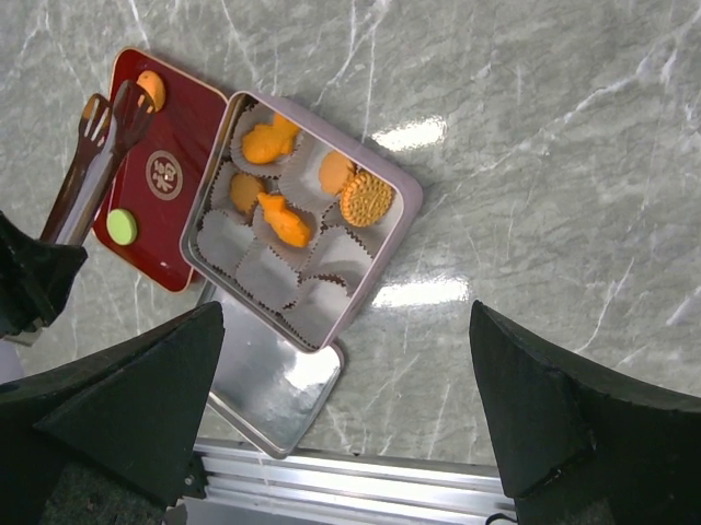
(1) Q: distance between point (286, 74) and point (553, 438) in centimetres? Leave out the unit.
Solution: 39.5
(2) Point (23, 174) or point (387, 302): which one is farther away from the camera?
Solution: point (23, 174)
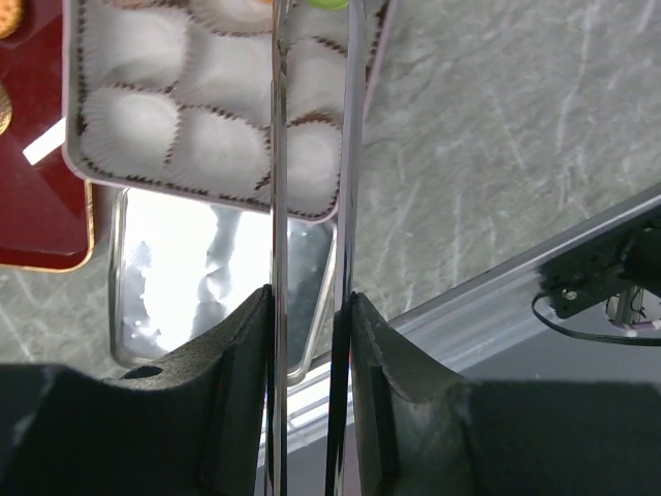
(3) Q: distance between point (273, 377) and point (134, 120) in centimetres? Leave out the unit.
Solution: 22.8
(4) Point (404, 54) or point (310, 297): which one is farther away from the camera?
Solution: point (310, 297)
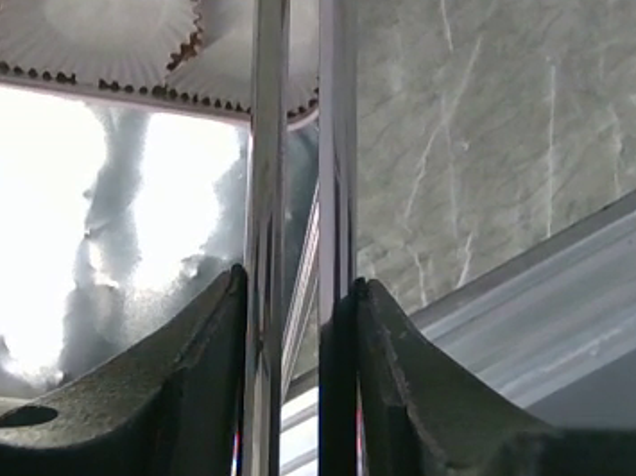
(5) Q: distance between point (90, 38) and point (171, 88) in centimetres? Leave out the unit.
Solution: 3.4
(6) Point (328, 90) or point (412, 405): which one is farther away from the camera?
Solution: point (328, 90)
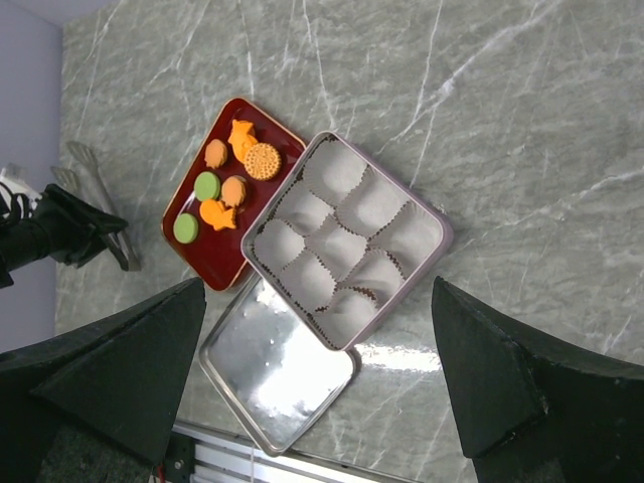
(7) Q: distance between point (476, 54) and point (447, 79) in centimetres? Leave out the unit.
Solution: 3.8
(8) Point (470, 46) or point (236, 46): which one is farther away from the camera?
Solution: point (236, 46)
